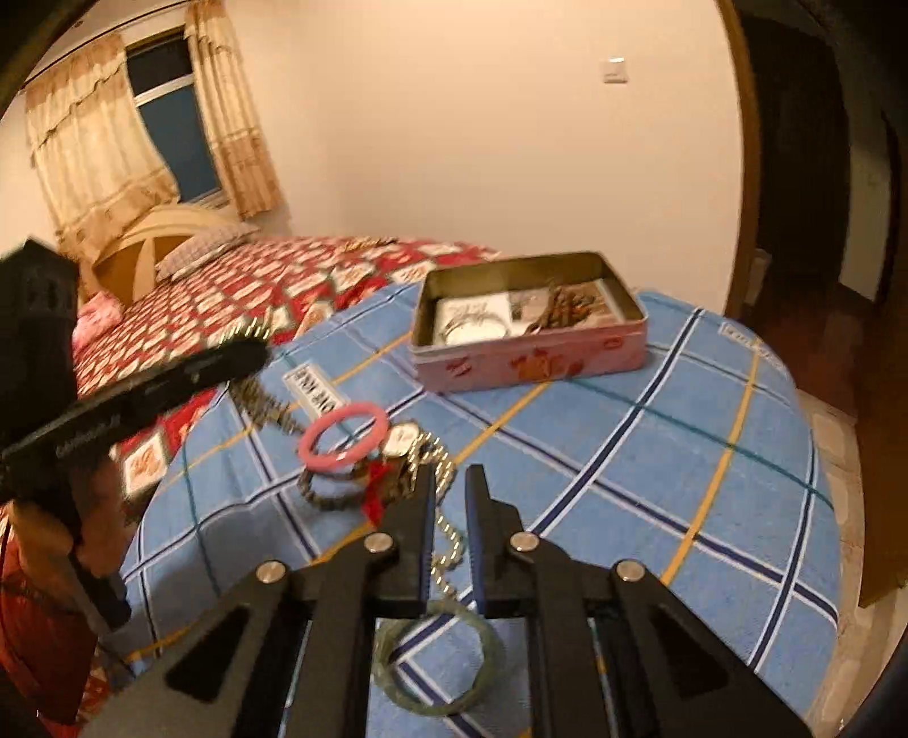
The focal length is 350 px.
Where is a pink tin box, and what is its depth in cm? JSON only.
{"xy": [562, 352], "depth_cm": 25.8}
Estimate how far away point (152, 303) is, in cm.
114.9
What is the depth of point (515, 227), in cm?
140.8
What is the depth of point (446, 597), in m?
0.162
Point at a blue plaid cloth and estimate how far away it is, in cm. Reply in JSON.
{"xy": [606, 465], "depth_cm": 20.4}
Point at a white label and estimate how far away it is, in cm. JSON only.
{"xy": [316, 395], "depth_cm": 31.7}
